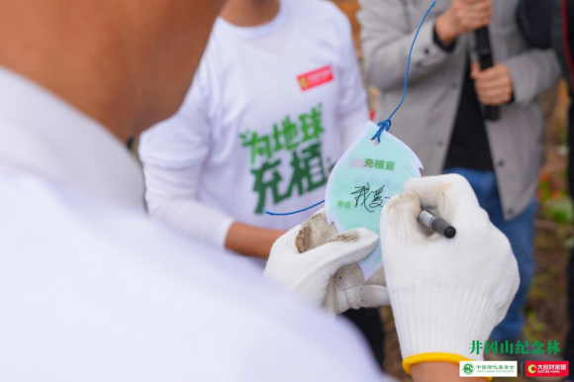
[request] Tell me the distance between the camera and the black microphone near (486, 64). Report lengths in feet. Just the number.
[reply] 4.9
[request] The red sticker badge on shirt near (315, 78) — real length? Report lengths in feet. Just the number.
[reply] 0.2
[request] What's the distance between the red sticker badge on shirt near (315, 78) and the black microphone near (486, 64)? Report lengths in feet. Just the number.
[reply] 1.0
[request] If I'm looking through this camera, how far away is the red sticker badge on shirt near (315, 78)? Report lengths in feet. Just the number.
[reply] 4.8
